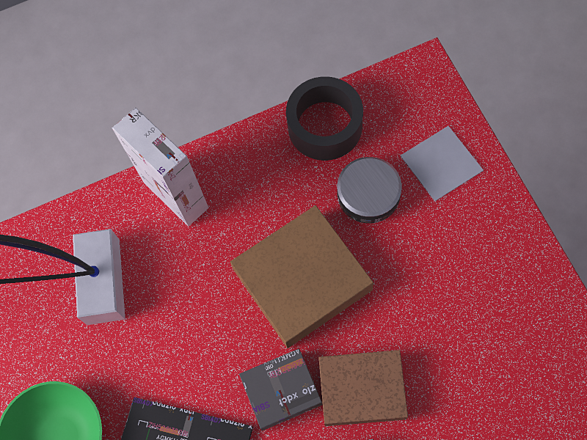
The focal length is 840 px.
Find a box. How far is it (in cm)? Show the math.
Location: (301, 276)
Edge pixels: (257, 305), (345, 245)
Span in the image = √((345 - 257)² + (305 - 245)²) = 107 px
True span ≈ 13.5 cm
Depth = focal length × true span / span in the image = 840 × 13.5 / 107 = 106.0 cm
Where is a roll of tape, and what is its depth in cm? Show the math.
Location: (321, 94)
Edge pixels: (324, 76), (324, 160)
Span in the image = 160 - 76 = 84 px
True span ≈ 11.4 cm
Depth = focal length × true span / span in the image = 840 × 11.4 / 84 = 114.0 cm
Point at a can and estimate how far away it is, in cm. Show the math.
Location: (369, 190)
Edge pixels: (369, 157), (369, 223)
Span in the image = 223 - 157 = 66 px
True span ≈ 8.8 cm
Depth = focal length × true span / span in the image = 840 × 8.8 / 66 = 112.0 cm
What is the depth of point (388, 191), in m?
1.10
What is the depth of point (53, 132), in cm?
216.6
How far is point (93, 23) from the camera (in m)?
2.27
